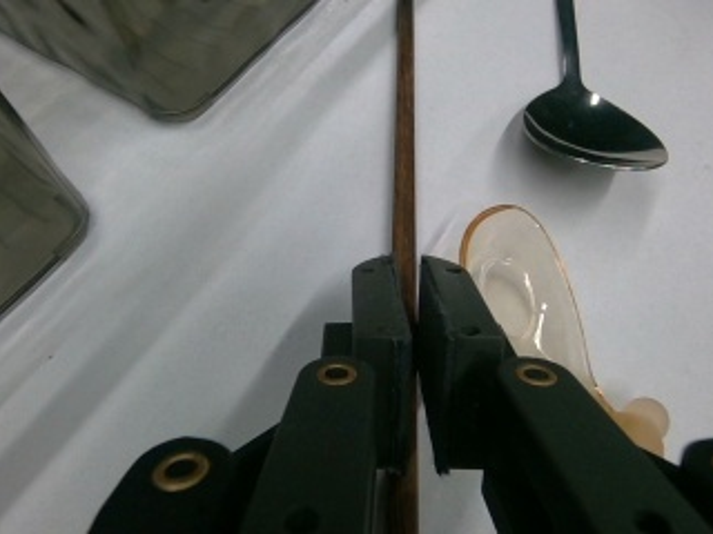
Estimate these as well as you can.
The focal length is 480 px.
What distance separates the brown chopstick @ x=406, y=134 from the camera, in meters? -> The camera is 0.138 m from the brown chopstick @ x=406, y=134.
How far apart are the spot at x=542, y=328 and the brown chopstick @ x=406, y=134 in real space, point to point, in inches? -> Around 2.6 in.
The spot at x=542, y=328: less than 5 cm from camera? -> no
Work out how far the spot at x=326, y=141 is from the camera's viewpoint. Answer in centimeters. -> About 13.6 cm.
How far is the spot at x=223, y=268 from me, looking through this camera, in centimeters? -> Approximately 11.8 cm.
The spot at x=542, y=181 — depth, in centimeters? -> 13.4 cm, roughly.
